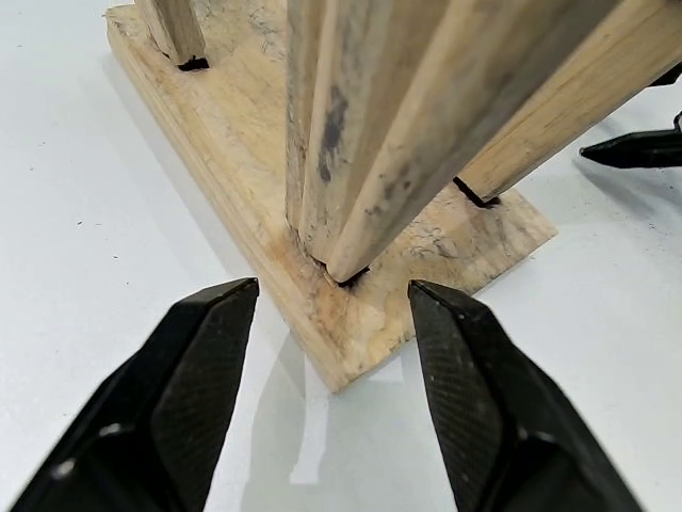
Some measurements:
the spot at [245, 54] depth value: 18.5 cm
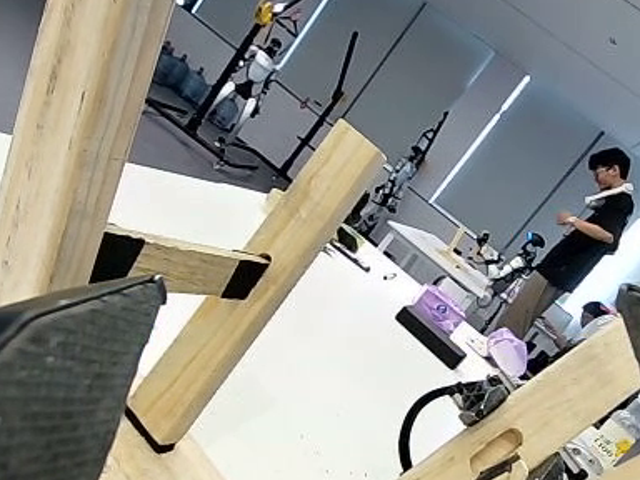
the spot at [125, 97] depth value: 18.8 cm
